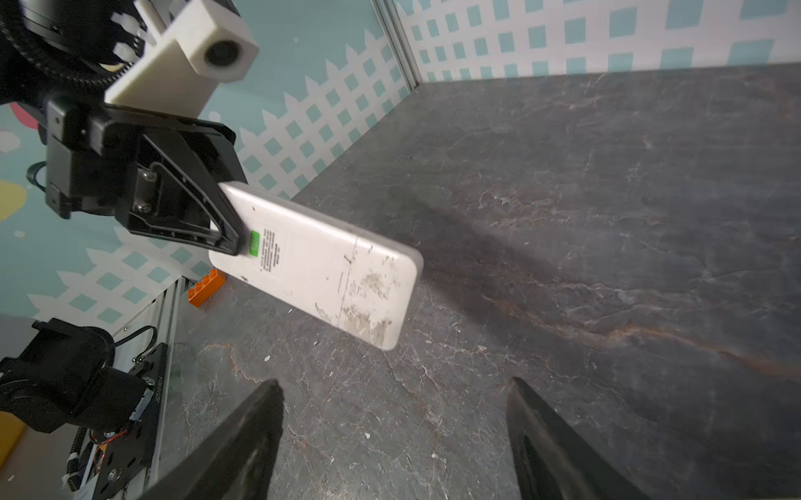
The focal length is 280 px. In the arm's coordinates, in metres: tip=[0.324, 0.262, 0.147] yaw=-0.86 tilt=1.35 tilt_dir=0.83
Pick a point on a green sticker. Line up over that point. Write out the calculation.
Green sticker: at (255, 243)
Where the gripper would land: (488, 482)
Gap right in the picture ≈ -0.081 m
Gap up in the picture ≈ 0.090 m
Picture right, in the arm's axes = (cos(yaw), sin(yaw)) = (cos(-0.86), sin(-0.86)) = (0.652, -0.758)
Picture up, in the arm's axes = (-sin(yaw), cos(yaw)) = (0.758, 0.652)
Move = gap right * picture right + gap up * picture up = -0.081 * (0.652, -0.758) + 0.090 * (0.758, 0.652) = (0.015, 0.120) m
New position = tip + move = (0.324, 0.262) + (0.015, 0.120) = (0.339, 0.382) m
Distance to move = sqrt(0.015^2 + 0.120^2) = 0.121 m
Lined up already (within 0.02 m)? 0.121 >= 0.02, so no
